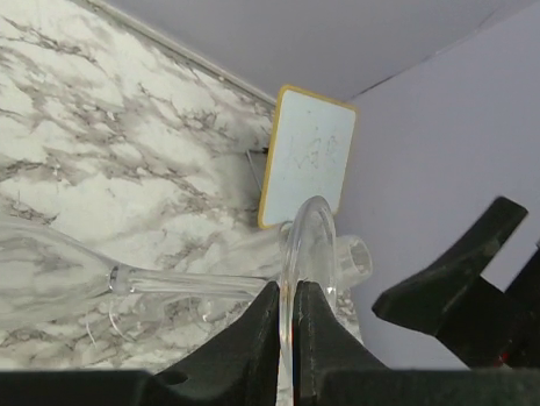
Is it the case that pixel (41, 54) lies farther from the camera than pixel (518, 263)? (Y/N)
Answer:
N
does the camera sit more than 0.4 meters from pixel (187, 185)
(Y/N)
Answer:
Y
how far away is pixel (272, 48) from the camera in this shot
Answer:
approximately 0.805 meters
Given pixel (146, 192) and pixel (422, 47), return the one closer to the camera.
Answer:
pixel (146, 192)
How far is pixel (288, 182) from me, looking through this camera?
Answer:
approximately 0.713 meters
